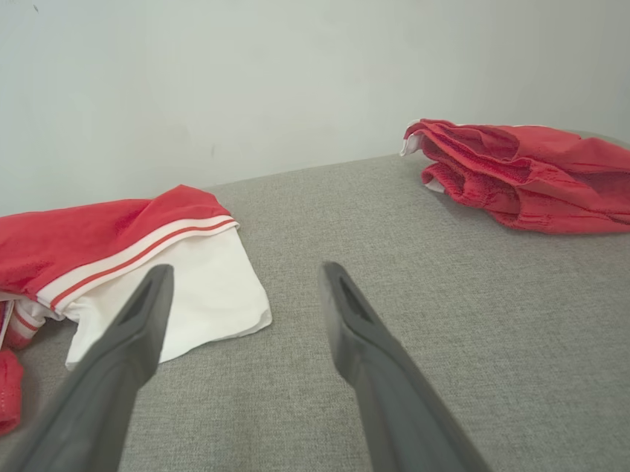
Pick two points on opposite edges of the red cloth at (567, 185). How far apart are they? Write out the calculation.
Actual size ≈ 6.5 cm
Edges: (561, 233), (575, 133)
Size in the image = √((575 − 561)² + (233 − 133)²) = 101 px
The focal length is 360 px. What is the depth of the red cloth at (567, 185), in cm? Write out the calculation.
Depth = focal length × actual size ÷ size in the image = 360 × 6.5 ÷ 101 = 23.2 cm
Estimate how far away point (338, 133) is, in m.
0.556
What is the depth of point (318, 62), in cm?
50.5
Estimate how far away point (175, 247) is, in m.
0.277
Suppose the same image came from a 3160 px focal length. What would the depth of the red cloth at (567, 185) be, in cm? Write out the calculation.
Depth = focal length × actual size ÷ size in the image = 3160 × 6.5 ÷ 101 = 203.4 cm
